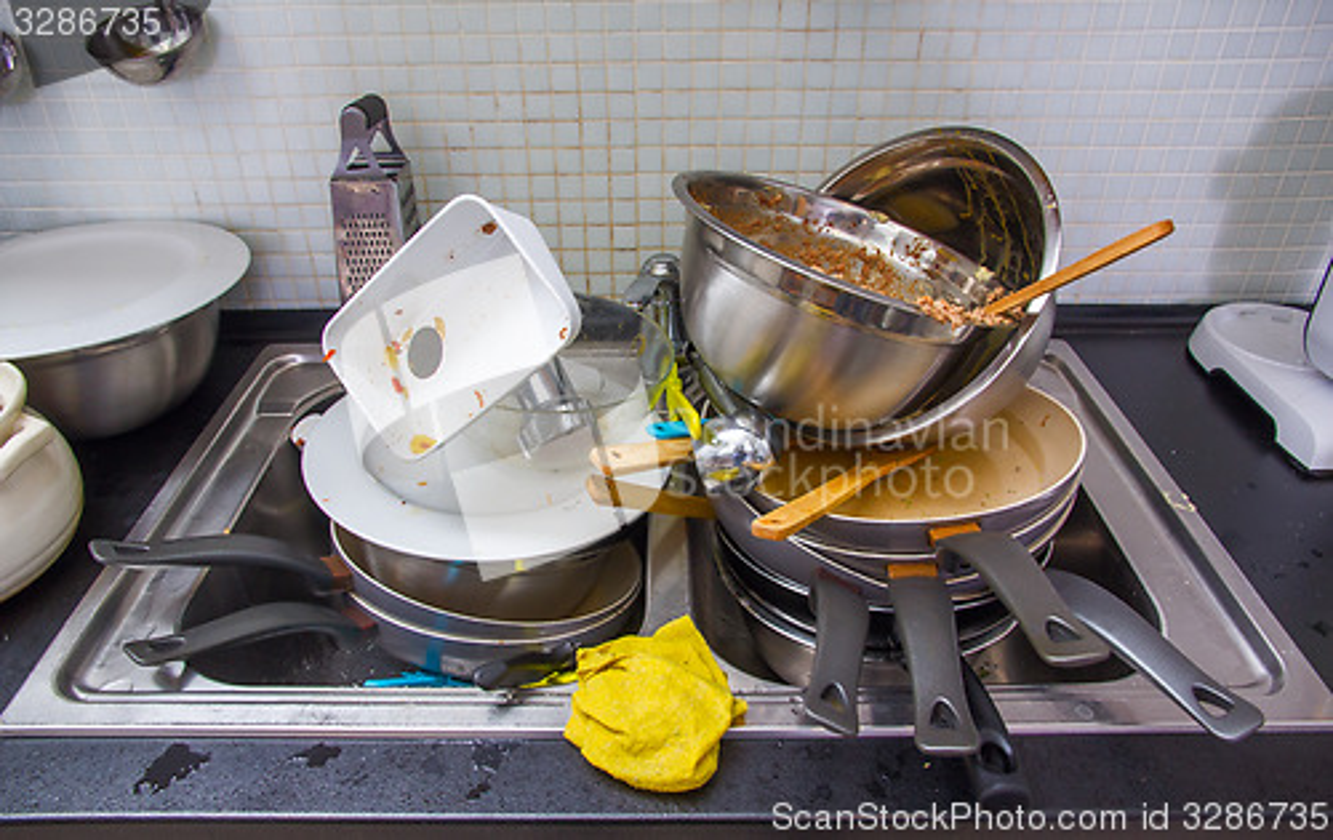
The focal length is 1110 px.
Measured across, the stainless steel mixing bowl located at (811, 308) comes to 218 millimetres.
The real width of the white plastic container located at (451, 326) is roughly 138 millimetres.
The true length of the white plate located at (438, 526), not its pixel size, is 258 millimetres.
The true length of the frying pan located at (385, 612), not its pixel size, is 410 millimetres.
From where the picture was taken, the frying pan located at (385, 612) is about 886 millimetres away.
